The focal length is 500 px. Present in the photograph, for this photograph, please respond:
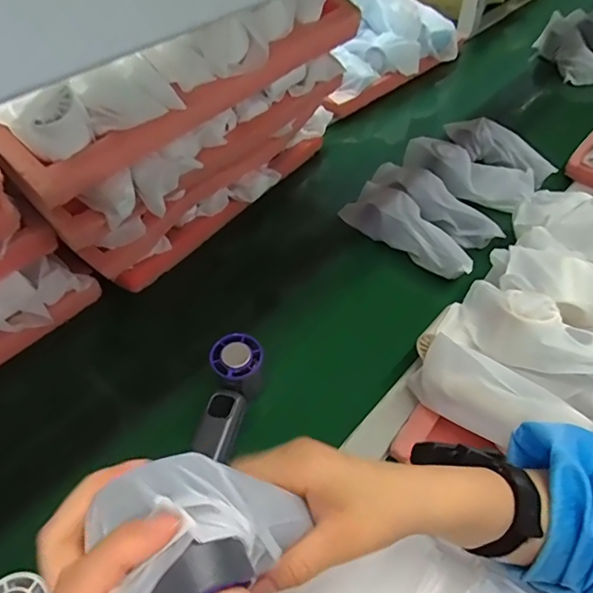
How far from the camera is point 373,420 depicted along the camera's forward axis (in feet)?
1.692

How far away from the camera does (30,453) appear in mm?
677

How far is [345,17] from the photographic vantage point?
63.1 cm

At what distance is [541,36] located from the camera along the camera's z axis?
3.697 feet

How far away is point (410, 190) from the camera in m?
0.709

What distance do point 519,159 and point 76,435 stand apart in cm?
77.5

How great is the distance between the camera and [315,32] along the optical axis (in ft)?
2.006

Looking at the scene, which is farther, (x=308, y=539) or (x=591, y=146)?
(x=591, y=146)

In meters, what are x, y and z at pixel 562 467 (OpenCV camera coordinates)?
(0.181, 0.117, 0.328)

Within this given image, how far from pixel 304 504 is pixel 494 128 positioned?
71.3 centimetres

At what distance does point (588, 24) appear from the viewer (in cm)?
114.6

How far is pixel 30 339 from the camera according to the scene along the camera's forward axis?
22.58 inches

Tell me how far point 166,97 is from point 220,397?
29.4cm

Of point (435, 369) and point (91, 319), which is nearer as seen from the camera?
point (435, 369)

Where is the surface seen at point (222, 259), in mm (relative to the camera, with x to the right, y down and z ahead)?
(-114, -53, 792)

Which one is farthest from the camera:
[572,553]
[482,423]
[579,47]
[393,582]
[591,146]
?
[579,47]

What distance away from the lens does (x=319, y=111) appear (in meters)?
0.848

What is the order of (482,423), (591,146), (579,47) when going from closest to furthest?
(482,423), (591,146), (579,47)

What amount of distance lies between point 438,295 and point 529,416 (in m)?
0.285

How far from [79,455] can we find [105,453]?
1.34 inches

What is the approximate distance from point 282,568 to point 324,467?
0.057 m

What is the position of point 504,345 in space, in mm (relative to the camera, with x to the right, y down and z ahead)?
(194, 48, 462)

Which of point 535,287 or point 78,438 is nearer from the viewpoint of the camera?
point 535,287
